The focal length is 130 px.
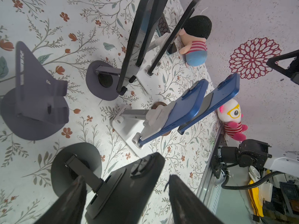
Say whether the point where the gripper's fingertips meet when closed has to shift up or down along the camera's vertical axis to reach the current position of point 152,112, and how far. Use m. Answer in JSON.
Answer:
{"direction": "up", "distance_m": 0.049}

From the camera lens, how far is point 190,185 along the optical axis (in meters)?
0.426

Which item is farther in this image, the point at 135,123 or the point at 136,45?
the point at 135,123

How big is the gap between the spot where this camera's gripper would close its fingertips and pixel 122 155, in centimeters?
18.3

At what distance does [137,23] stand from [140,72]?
21.3 cm

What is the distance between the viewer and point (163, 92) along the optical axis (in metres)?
0.410

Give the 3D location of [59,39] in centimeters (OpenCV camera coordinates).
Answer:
(-16.7, -12.8, 20.9)

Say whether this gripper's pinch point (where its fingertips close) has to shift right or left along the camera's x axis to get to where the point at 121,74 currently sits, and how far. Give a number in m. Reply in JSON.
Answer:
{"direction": "left", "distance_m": 0.028}

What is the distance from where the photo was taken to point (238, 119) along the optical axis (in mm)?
654

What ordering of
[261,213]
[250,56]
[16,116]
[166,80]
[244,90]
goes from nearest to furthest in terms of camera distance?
[16,116], [166,80], [250,56], [244,90], [261,213]

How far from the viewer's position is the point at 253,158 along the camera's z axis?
499 mm

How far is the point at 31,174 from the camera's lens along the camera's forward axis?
0.154 meters

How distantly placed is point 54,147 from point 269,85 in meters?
0.873

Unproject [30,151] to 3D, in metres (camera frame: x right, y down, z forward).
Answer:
(-0.172, 0.054, 0.157)

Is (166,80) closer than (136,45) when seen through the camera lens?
No

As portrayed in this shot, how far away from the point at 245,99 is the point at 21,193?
92.3 cm

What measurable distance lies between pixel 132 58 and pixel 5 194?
23.5 centimetres

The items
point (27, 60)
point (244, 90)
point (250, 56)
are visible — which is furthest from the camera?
point (244, 90)

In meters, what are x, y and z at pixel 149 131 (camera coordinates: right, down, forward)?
(-0.002, 0.030, 0.207)

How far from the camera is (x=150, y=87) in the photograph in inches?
14.31

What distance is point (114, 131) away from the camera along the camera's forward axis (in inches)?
10.31

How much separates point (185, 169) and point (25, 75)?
0.442 metres

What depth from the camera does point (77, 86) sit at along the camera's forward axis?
219 mm

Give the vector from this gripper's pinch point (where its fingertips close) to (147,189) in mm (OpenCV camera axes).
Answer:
(15, -2, -8)

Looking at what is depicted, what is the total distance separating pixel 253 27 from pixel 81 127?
0.773 m

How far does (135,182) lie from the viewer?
98 millimetres

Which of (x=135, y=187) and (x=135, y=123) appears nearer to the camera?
(x=135, y=187)
